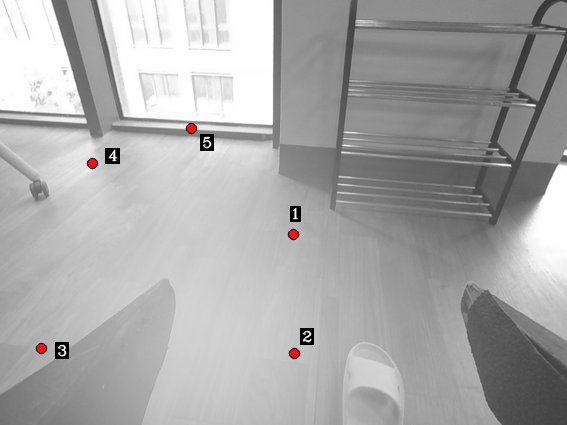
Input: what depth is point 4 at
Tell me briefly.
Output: Somewhere near 1.39 m.
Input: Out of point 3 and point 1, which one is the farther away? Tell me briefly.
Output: Point 1 sits farther back.
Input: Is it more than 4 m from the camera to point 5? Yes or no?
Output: no
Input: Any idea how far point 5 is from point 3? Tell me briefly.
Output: Close to 1.22 m.
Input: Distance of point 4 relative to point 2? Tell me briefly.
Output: Roughly 1.17 m in a straight line.
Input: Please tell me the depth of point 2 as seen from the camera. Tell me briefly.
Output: Approximately 0.65 m.
